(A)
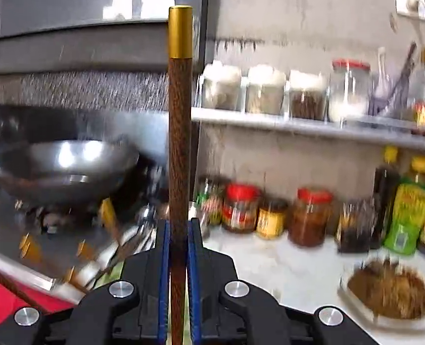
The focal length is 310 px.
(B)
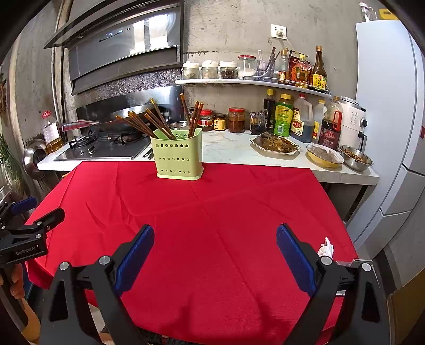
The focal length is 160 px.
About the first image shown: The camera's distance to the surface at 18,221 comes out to 61 cm.
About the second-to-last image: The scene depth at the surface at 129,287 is 8 cm.
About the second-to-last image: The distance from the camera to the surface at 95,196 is 58 cm.
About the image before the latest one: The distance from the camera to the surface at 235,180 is 77 cm.
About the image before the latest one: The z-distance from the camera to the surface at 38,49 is 76 cm.
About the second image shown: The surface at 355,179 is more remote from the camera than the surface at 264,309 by 35 cm.
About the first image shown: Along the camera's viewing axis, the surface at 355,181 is 70 cm out.
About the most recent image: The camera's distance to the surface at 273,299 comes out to 20 cm.
